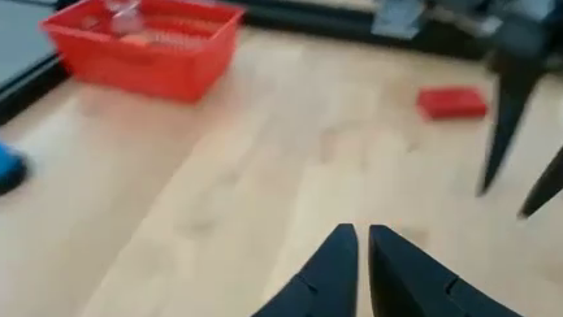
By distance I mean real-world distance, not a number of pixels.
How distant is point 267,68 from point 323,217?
21.7 cm

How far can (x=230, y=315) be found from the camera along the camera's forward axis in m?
0.235

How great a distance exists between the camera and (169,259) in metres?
0.265

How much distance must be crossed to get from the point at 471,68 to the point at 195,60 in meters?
0.310

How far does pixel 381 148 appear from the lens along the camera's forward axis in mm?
353

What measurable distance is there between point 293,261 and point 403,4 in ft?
1.357

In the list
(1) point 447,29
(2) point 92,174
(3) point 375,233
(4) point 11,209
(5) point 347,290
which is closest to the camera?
(5) point 347,290

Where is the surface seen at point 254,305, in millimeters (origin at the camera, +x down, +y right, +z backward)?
(84, -15, -240)

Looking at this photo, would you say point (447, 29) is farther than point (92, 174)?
Yes

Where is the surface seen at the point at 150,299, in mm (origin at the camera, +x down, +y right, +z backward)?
(80, -73, -243)

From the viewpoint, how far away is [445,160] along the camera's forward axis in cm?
34.2

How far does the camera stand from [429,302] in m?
0.064

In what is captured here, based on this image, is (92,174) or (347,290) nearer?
(347,290)

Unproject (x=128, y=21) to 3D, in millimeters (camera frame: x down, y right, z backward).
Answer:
(-136, -151, -434)

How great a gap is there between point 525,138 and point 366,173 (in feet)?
0.550

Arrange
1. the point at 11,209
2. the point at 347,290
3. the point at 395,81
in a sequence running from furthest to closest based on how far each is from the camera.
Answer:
1. the point at 395,81
2. the point at 11,209
3. the point at 347,290

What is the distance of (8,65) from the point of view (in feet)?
6.754

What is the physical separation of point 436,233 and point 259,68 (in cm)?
26.1

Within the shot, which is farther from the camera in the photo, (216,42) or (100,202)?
(216,42)

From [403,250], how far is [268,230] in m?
0.202

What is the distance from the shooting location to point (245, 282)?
252 mm

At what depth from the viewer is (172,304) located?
24.1 cm

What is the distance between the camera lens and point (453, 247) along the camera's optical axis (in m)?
0.272
